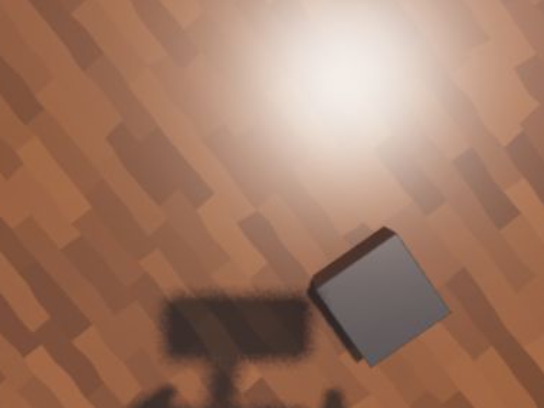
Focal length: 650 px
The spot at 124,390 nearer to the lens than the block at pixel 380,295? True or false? false
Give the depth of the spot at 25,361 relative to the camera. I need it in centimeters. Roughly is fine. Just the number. 37
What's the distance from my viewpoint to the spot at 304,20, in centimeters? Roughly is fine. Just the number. 35
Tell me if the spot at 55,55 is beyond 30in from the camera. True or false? false
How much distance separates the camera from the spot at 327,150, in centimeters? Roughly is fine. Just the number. 36
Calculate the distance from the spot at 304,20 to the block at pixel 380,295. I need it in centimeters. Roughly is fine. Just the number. 15
